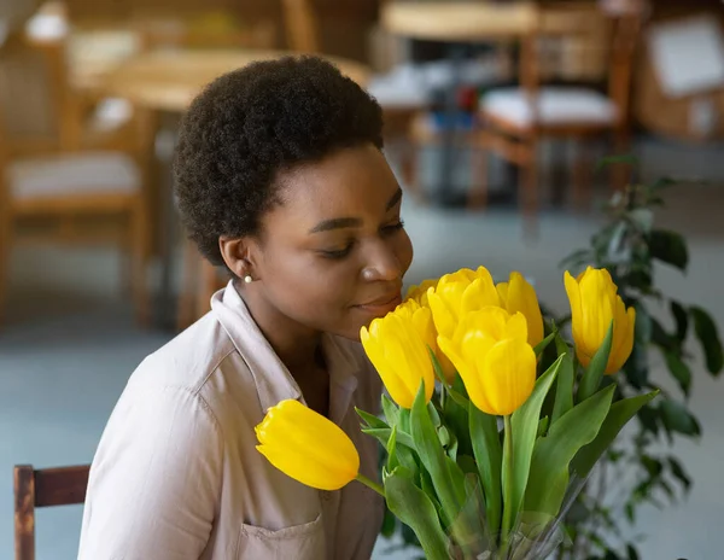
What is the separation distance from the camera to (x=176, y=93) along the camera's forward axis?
3.32m

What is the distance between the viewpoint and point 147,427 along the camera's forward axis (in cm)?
97

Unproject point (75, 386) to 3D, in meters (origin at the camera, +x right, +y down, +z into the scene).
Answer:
(-0.85, 0.32, 3.21)

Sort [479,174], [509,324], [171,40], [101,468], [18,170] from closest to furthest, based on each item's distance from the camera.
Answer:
[509,324] → [101,468] → [18,170] → [171,40] → [479,174]

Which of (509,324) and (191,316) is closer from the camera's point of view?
(509,324)

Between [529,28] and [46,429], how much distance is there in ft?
8.58

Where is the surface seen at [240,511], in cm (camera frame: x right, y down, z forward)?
(-11, 22, 101)

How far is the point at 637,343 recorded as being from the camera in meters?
1.36

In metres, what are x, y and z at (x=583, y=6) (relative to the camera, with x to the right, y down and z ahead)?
(1.15, -1.42, 5.63)

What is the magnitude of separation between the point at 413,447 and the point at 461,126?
4.71 m

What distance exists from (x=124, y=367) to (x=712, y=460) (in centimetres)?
175

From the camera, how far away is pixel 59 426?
293 cm

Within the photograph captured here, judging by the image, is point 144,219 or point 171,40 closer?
point 144,219

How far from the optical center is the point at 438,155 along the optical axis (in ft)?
19.8

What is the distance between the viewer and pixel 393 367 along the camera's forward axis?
75 cm

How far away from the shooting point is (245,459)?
101 cm

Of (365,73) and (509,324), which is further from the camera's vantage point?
(365,73)

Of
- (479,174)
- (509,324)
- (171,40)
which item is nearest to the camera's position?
(509,324)

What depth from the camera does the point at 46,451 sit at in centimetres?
279

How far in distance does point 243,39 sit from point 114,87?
1.06 meters

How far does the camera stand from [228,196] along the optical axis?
1006 millimetres

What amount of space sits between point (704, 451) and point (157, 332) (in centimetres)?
181

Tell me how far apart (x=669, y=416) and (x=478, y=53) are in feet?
15.3
